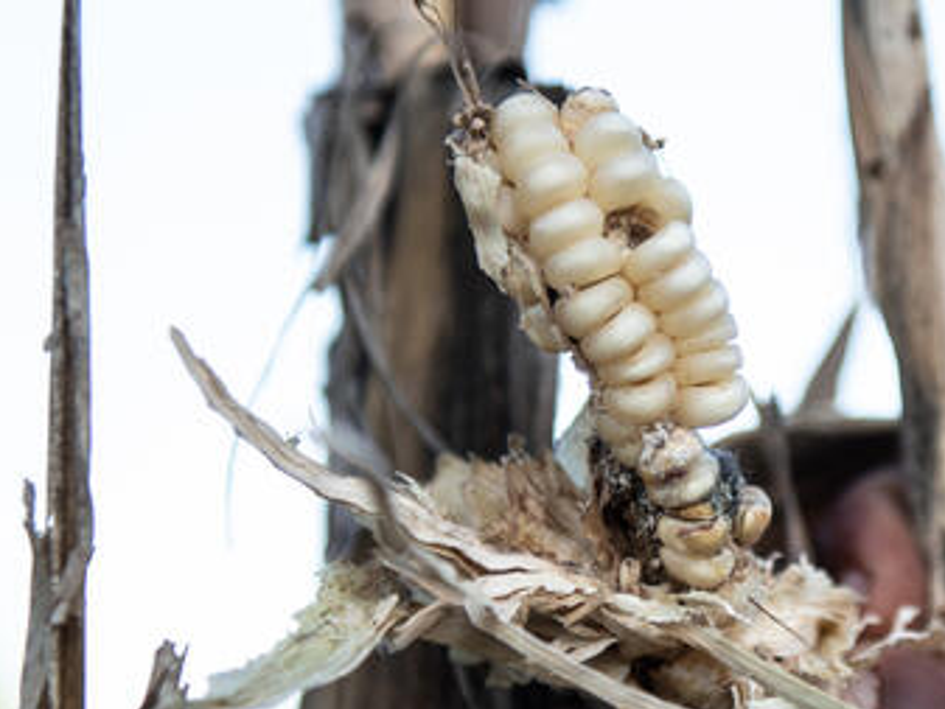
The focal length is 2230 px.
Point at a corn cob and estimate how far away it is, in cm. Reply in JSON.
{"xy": [615, 304], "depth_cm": 34.2}
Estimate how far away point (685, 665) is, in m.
0.370
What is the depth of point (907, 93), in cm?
47.9
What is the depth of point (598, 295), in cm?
34.1
